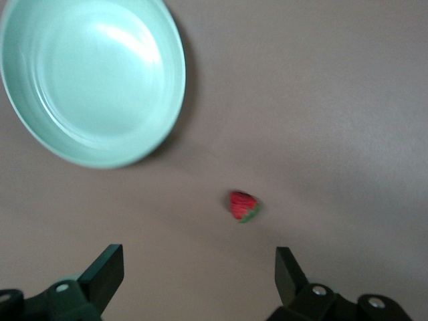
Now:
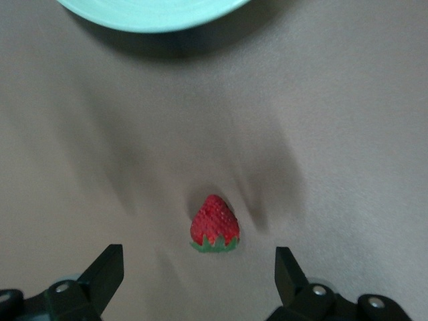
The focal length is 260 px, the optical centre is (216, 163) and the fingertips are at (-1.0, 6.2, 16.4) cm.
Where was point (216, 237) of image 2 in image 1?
[246, 210]
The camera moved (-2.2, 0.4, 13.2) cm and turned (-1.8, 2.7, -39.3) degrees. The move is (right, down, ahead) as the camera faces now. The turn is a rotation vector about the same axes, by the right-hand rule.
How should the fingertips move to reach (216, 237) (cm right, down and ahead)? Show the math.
In image 1: (246, 210)
Lens distortion: small
With the camera's turn undone = (246, 210) rotated by (1.8, -2.7, 39.3) degrees = (201, 206)
Shift in y = 206 - 237 = -31 px
Pixels from centre = 206 - 163 = 43 px
Depth = (focal length * move down - pixels from centre * move ahead) / shift = (260 * 0.4 - 43 * 13.2) / (-31) = (104 - 567.6) / (-31) = -463.6 / (-31) = 15.0 cm
Right of the camera = (x - centre x) * depth / focal length = (216 - 216) * 15.0 / 260 = 0.0 cm
Down from the camera = (y - centre y) * depth / focal length = (237 - 163) * 15.0 / 260 = 4.3 cm
Offset = (right, down, depth) - fingertips = (0.0, 4.3, 15.0) - (-1.0, 6.2, 16.4) = (1.0, -1.9, -1.4) cm
Would closing now pinch that exact spot? no
